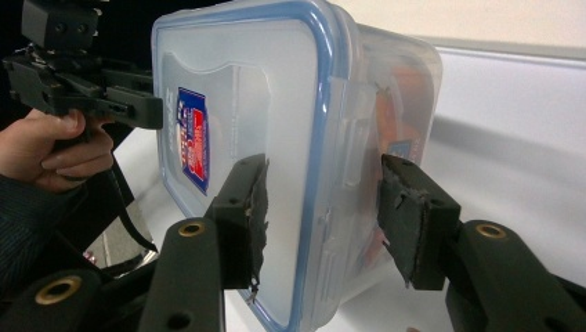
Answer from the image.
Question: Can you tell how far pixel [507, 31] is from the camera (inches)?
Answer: 8.2 inches from the camera.

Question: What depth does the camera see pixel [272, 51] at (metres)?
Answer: 0.093 metres or so.

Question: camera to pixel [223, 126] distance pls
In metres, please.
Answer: The camera is 0.155 metres from pixel [223, 126].

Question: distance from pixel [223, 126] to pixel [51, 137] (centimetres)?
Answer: It comes to 17.7 centimetres.

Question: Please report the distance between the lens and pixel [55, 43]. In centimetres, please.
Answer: Around 23.3 centimetres.

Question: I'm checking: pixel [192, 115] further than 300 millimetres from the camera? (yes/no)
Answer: no

